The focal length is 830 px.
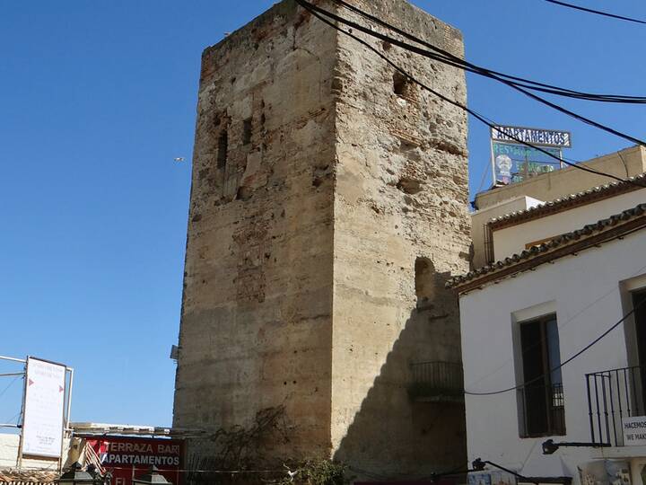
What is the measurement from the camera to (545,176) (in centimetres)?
2253

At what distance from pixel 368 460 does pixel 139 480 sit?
6.14m

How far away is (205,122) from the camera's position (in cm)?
1925

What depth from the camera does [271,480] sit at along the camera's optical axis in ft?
47.6

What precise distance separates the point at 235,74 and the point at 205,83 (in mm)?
1221

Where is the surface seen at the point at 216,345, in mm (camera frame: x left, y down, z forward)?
(2161, 2088, 16844)

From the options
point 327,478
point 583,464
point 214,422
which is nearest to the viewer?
point 583,464

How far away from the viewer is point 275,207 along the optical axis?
16500mm

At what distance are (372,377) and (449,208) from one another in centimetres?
451

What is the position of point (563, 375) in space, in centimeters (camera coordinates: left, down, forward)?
(-303, 168, 1043)

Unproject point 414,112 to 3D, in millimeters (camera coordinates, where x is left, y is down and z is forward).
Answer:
(-1951, -2750, 17578)

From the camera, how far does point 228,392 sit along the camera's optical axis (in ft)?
53.1

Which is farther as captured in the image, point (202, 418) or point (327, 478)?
point (202, 418)

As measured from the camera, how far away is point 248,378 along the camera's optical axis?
1584 cm

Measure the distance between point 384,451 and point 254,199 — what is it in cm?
574

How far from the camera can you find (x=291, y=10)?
1766 cm

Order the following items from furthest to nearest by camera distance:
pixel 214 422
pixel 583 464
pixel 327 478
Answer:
pixel 214 422 > pixel 327 478 > pixel 583 464

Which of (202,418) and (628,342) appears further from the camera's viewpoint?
(202,418)

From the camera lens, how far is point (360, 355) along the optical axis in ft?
48.5

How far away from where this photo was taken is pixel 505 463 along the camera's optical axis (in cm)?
1097

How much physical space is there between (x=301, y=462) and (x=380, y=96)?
7459 mm

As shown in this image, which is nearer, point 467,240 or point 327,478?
point 327,478

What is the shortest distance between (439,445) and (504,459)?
4.75 metres
